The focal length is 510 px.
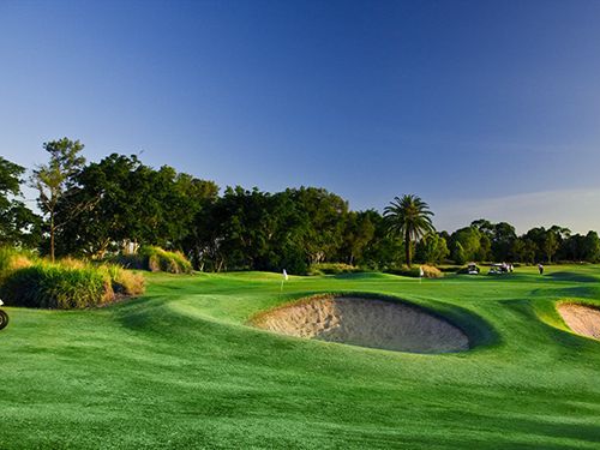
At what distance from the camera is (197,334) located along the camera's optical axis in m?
14.5

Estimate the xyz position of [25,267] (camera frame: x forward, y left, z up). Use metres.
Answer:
(21.78, 11.34, -1.75)

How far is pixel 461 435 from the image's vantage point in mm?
7163

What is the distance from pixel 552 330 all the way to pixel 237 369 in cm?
1219

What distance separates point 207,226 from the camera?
247 feet

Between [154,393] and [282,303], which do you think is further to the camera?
[282,303]

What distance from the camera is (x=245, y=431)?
6427 mm

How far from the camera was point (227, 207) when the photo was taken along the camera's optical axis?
243 feet

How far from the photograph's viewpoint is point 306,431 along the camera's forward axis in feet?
21.7

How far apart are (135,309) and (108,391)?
10552 millimetres

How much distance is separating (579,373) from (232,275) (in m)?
33.3

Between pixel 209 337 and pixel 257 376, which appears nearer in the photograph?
pixel 257 376

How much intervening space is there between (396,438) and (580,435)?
3513 millimetres

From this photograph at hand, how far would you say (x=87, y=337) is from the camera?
44.6ft

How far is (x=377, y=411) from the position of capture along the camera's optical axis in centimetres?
862

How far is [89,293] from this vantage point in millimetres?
20443

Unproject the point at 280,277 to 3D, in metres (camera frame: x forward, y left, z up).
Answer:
(47.63, 1.81, -4.97)

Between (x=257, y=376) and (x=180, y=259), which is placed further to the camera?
(x=180, y=259)

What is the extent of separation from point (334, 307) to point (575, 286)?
1829cm

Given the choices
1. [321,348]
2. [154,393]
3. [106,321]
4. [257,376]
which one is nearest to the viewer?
[154,393]

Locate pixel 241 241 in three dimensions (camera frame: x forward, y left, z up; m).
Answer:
(72.53, 8.19, -2.42)

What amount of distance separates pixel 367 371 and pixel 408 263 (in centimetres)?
6884

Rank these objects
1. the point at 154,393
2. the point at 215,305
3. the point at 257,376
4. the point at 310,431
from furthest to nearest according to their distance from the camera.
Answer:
the point at 215,305 → the point at 257,376 → the point at 154,393 → the point at 310,431
